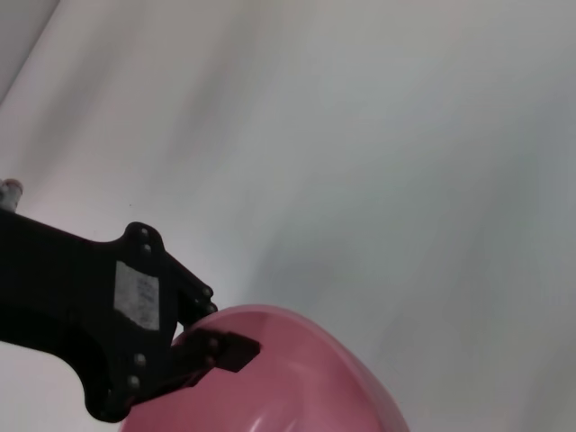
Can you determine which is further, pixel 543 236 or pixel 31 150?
pixel 31 150

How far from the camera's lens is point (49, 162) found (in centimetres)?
33.4

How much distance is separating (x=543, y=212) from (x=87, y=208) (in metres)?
0.232

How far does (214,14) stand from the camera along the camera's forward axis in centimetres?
30.8

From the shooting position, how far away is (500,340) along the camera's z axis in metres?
0.224

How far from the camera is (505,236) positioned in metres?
0.231

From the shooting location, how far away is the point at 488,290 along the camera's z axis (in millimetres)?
229

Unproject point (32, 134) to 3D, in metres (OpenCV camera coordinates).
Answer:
(-0.146, -0.047, 0.343)

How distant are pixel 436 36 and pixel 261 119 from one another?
92mm

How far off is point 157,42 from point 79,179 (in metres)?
0.090

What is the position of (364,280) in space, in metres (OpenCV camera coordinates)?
(0.040, 0.031, 0.246)

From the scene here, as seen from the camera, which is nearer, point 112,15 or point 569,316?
point 569,316

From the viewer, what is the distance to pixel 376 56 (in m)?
0.269

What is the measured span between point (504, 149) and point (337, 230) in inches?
3.10

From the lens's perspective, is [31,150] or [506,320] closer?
[506,320]

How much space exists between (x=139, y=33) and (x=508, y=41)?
19.7 centimetres

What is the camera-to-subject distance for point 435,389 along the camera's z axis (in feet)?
0.745

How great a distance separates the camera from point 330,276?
0.826 ft

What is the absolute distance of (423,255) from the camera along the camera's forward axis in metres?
0.241

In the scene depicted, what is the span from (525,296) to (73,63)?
0.276 m

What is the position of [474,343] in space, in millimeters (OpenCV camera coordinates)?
(81, 53, 227)
